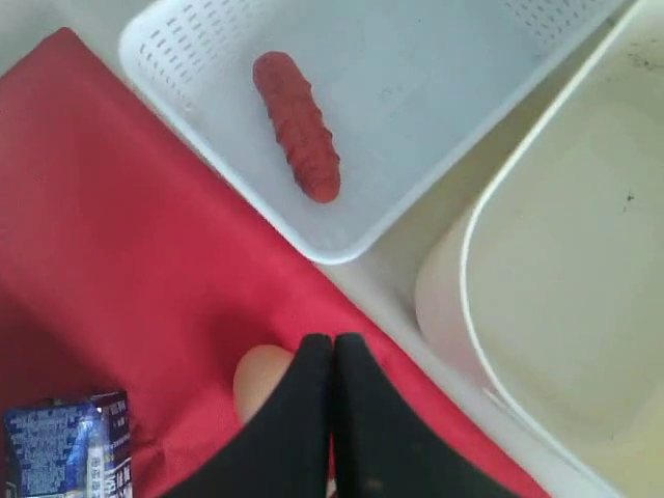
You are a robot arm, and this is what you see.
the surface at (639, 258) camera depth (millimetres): 295
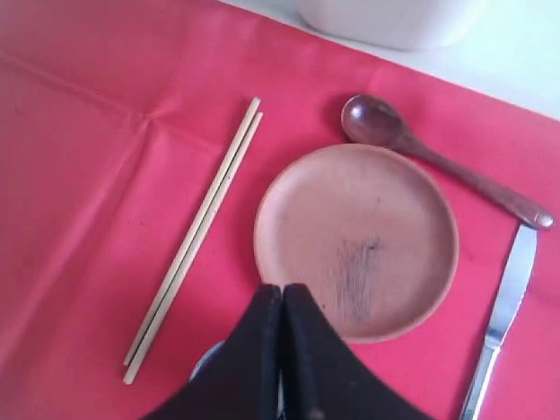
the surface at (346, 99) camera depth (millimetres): 371
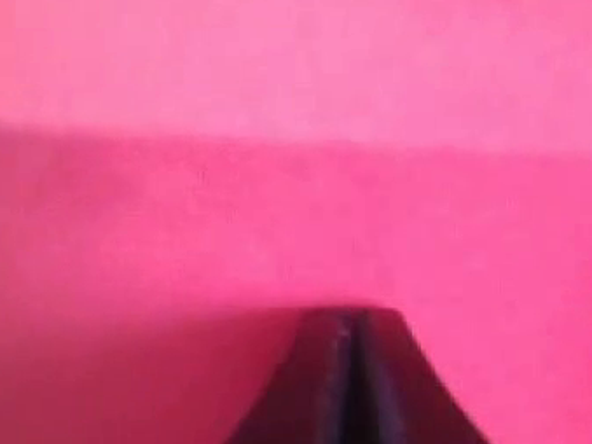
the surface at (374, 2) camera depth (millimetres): 103
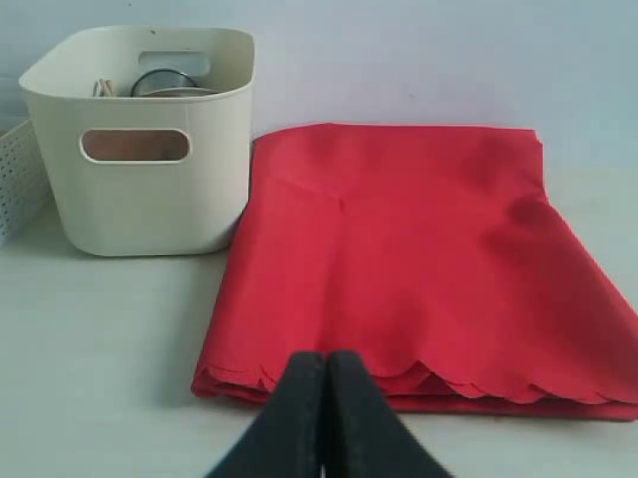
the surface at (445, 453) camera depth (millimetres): 338
